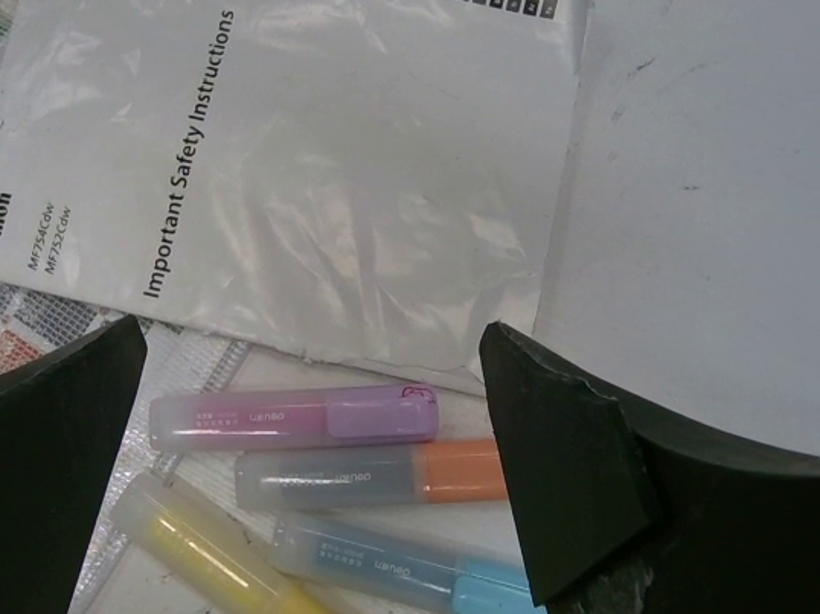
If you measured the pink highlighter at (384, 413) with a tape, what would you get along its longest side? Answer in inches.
My estimate is 4.7 inches.

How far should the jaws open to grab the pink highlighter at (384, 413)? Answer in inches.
About 0.9 inches, judging by the image.

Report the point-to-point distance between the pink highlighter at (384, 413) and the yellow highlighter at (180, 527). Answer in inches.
I'd say 3.7 inches.

